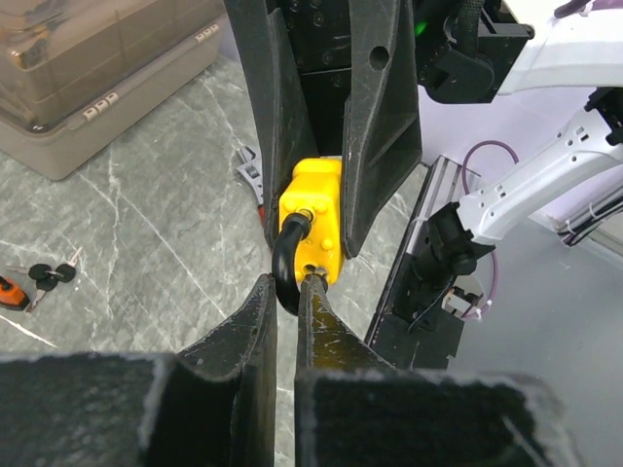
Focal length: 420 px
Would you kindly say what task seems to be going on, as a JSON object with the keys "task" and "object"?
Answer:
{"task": "handling a padlock with two grippers, perhaps to open or close it", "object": "yellow padlock with a black shackle"}
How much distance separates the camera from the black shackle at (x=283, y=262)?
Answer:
Approximately 14.4cm.
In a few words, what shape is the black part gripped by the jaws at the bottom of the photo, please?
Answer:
A curved, rounded loop
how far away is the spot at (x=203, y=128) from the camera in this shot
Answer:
Approximately 72.1cm.
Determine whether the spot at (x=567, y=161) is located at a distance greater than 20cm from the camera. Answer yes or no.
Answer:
Yes.
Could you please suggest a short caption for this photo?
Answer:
Two robot grippers holding a yellow padlock
